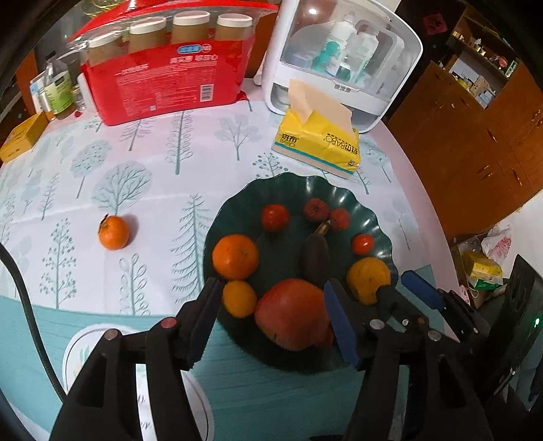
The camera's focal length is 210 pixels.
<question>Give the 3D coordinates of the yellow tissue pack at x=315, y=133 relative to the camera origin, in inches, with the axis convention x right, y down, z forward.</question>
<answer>[2.6, -5.5, 10.8]</answer>
